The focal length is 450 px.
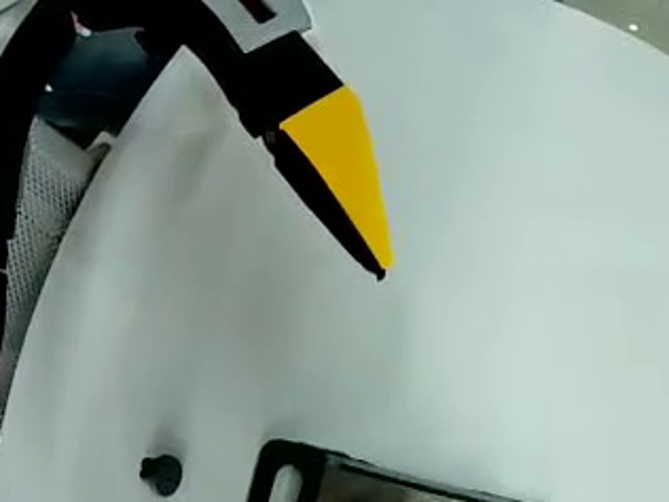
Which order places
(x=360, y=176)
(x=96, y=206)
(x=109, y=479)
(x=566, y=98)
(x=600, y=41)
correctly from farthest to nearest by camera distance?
(x=600, y=41)
(x=566, y=98)
(x=96, y=206)
(x=109, y=479)
(x=360, y=176)

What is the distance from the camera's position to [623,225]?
21.6cm

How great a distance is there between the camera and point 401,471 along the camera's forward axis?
16.9 cm

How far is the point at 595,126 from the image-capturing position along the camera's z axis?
0.25m

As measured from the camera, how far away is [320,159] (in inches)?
4.47

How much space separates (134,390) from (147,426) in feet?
0.06

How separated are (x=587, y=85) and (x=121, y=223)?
11.93 inches

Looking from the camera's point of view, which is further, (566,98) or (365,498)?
(566,98)

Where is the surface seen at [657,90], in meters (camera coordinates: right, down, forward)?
(0.237, -0.144, 0.266)

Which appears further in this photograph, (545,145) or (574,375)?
(545,145)

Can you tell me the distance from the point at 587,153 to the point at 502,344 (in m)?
0.14

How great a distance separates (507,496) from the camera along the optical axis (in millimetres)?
162

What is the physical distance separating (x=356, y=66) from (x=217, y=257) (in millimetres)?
146

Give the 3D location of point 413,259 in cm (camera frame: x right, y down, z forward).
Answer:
(3.7, 0.4, 20.9)

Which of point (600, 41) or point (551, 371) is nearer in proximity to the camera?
point (551, 371)

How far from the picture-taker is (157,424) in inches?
7.16

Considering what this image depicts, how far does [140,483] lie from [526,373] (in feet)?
0.61

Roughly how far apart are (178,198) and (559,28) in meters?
0.30

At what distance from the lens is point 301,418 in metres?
0.18

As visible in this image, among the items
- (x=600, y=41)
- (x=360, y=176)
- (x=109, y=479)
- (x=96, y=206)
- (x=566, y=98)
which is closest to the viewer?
(x=360, y=176)

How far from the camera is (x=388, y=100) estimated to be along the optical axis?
251mm

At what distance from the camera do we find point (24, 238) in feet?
0.74

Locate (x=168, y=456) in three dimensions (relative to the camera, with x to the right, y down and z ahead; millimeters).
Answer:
(-75, 84, 170)
